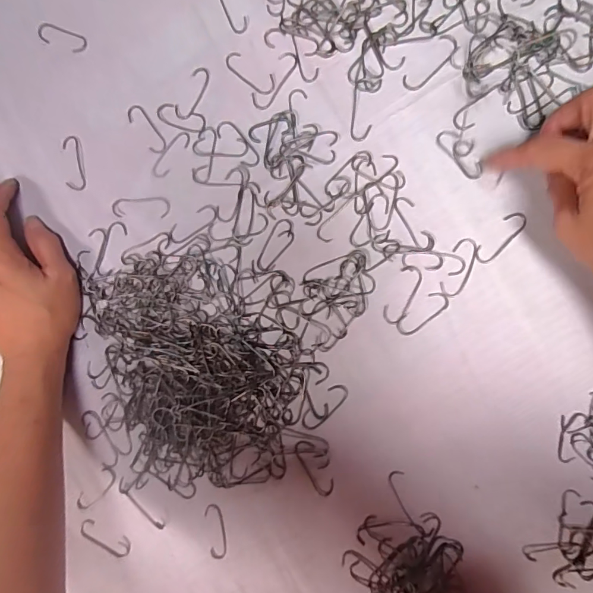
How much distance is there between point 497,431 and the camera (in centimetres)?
29.7

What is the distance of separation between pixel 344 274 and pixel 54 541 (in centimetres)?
25.8

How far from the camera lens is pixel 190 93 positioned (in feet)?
1.060

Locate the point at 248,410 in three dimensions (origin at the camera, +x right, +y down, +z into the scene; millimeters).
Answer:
(-36, 86, 316)

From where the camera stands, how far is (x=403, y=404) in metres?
0.306

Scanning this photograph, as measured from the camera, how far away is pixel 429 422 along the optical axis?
303 mm

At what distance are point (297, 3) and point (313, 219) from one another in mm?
160

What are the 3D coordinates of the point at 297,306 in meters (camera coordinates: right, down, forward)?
(0.001, 0.008, 0.314)

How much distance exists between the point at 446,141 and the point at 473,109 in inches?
1.12

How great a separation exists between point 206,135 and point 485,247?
8.74 inches

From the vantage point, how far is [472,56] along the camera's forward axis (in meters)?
0.297

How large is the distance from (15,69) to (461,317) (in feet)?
1.316

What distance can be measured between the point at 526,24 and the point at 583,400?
26.3 cm

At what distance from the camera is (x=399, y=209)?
1.002 feet

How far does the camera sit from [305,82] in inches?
12.32

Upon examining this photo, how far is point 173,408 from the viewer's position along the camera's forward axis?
30.8 centimetres

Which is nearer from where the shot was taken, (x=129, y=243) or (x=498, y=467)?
(x=498, y=467)

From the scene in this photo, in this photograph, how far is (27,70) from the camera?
0.341 m

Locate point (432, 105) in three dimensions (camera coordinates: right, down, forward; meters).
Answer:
(0.097, -0.137, 0.302)

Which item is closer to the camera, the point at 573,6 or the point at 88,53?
the point at 573,6

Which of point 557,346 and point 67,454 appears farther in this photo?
point 67,454
